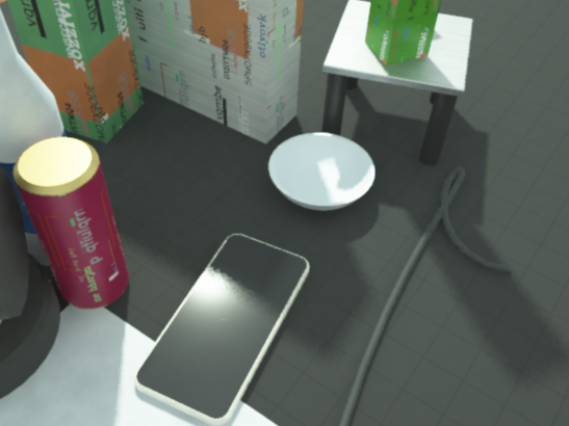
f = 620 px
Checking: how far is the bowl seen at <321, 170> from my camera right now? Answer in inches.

23.0 inches

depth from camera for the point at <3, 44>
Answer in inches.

14.9 inches

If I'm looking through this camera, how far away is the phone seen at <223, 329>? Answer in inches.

18.0 inches

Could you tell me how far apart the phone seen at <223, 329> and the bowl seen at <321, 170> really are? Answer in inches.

7.8 inches

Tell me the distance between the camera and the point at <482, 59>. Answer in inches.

28.6 inches

